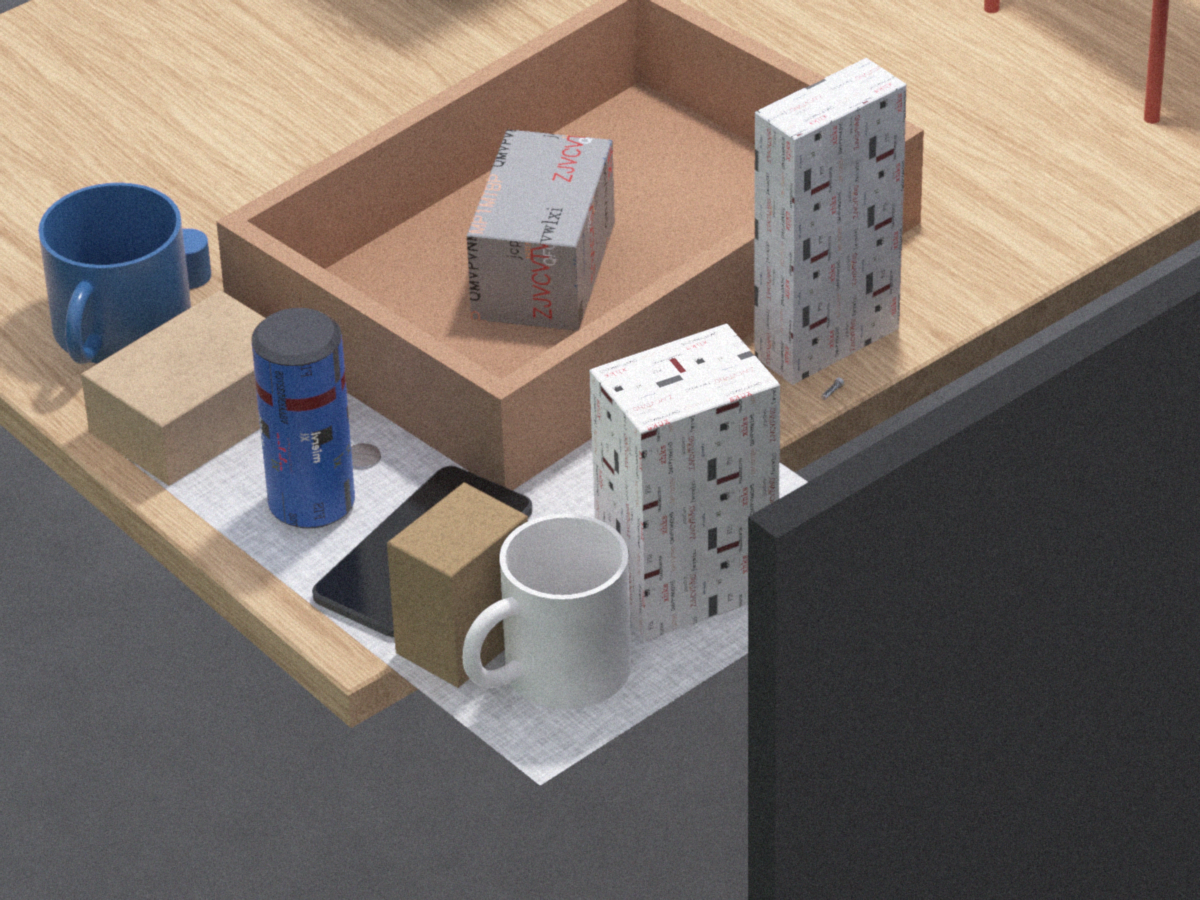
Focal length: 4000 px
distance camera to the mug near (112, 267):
2.49 m.
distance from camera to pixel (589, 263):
2.56 m.
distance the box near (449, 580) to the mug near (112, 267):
0.38 m.
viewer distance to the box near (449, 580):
2.25 m.
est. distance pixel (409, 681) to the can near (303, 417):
0.17 m.
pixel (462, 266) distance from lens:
2.61 m.
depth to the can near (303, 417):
2.36 m.
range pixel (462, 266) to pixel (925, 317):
0.30 m.
